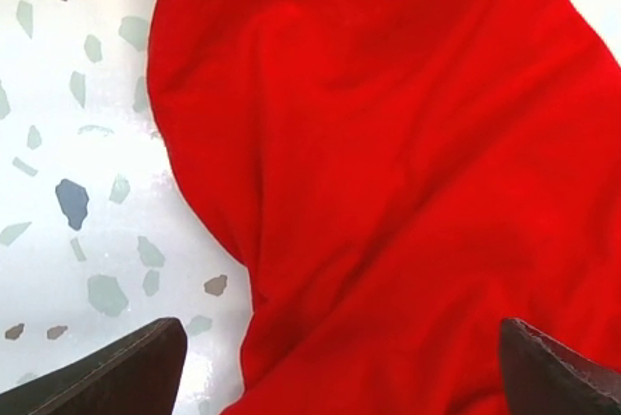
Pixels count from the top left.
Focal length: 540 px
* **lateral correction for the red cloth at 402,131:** Right
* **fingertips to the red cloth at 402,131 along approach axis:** 12.3 cm
